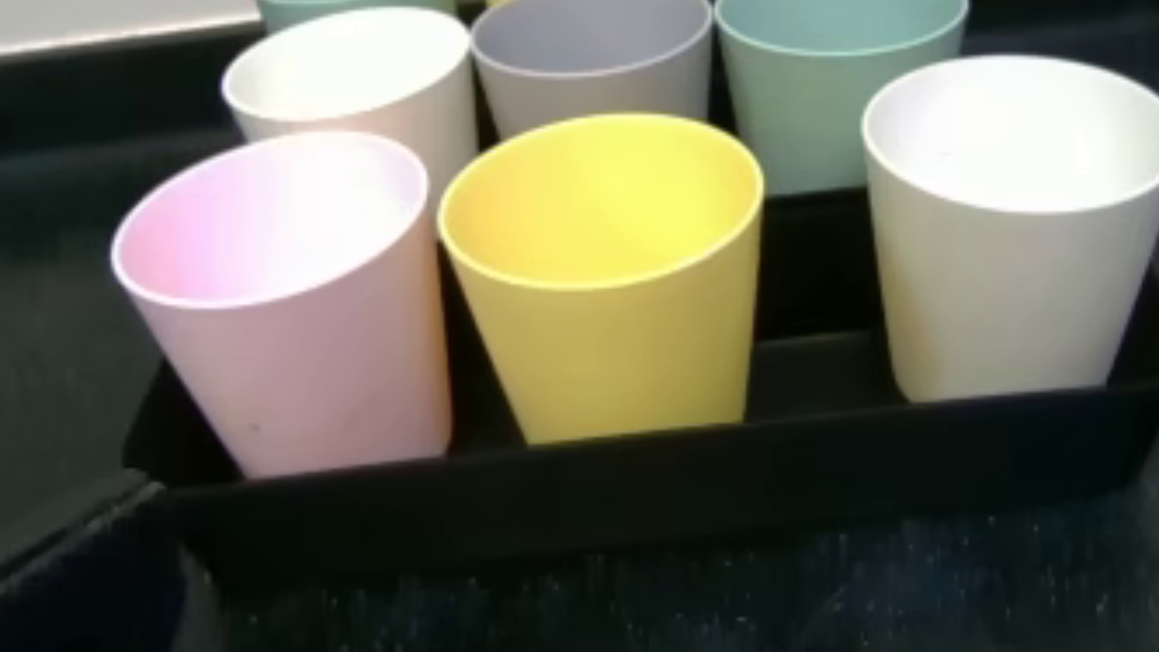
Splitting the image with a vertical line between the pink cup seen at (279,299) and the white cup seen at (1025,230), is the white cup seen at (1025,230) in the left or right part?
1) right
2) left
=> 1)
To put the white cup seen at (1025,230) on the opposite side of the pink cup seen at (279,299) in the camera's view, should it be moved left or right?
1) right
2) left
=> 2)
